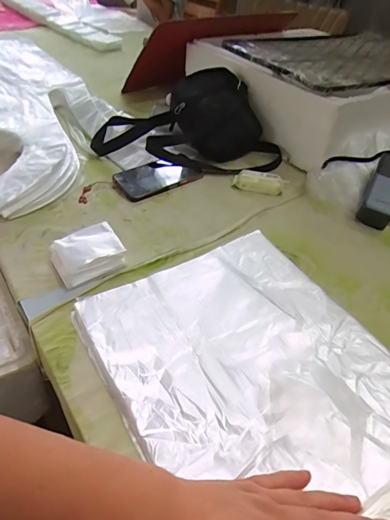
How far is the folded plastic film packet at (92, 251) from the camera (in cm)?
54.9
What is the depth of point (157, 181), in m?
0.724
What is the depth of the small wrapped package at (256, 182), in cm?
73.7
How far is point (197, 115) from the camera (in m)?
0.728
